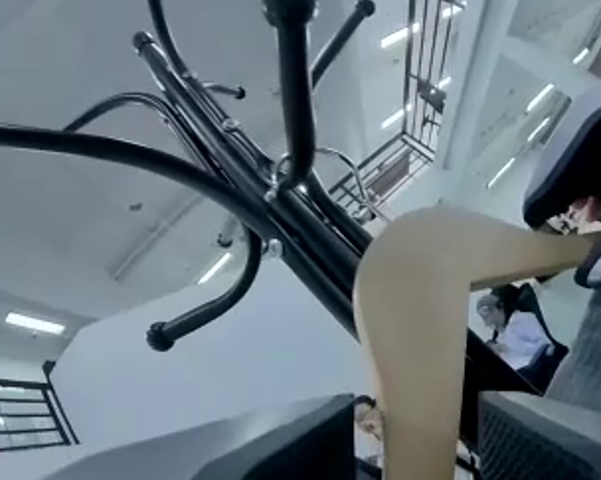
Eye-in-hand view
1. What's the length of the vector from the surface at [301, 222] to the surface at [319, 255], in centimeters?
approx 2.4 centimetres
2. So how far away from us is the surface at [234, 162] in this picture, in centimeters?
I'd say 23.6 centimetres.
3. What distance is the surface at [261, 178] from the camera at, in centimeters?
Estimated at 21.8 centimetres.
